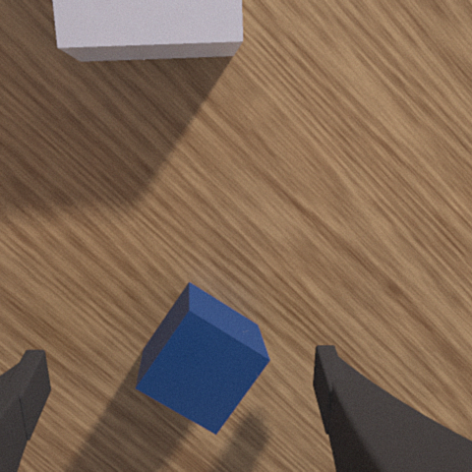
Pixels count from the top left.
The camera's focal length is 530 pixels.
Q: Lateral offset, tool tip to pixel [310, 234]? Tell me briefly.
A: Something like 0.038 m to the right.
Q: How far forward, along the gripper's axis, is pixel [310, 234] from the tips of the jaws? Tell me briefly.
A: 0.022 m forward.
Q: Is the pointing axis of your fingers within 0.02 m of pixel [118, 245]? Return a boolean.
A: false
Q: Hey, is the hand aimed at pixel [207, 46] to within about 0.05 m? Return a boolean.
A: false
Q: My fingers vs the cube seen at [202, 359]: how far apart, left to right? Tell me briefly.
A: It's 0.006 m to the right.
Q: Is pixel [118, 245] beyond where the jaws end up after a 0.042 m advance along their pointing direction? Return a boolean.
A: false
